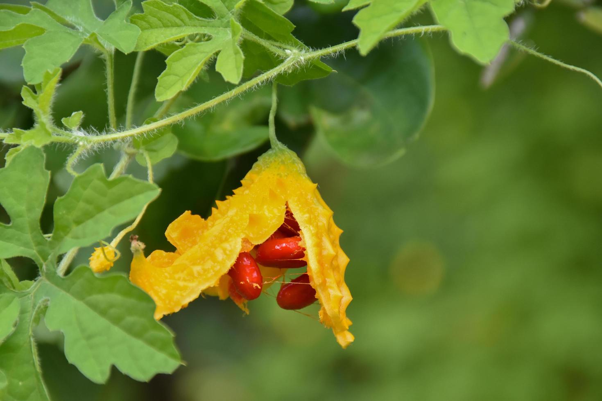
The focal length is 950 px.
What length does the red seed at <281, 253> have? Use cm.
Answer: 1.3 cm.
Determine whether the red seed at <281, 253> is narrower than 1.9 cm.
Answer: Yes.
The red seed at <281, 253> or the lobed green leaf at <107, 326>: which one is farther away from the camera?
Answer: The red seed.
